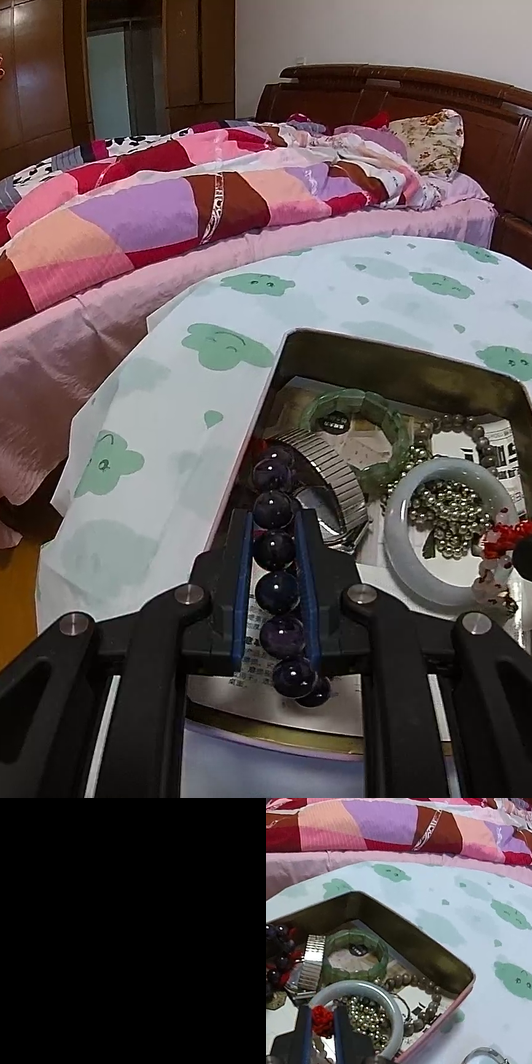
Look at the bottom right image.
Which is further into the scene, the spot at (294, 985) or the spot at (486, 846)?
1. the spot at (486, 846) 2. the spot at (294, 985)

1.

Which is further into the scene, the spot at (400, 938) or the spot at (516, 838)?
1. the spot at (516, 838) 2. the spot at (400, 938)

1.

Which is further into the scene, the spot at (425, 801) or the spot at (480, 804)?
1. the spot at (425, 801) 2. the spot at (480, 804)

2.

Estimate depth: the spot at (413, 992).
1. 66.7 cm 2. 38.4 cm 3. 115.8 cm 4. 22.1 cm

4.

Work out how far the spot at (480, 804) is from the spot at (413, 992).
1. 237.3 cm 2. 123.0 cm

2.

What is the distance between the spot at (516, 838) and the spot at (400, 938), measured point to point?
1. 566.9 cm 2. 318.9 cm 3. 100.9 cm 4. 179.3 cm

3.

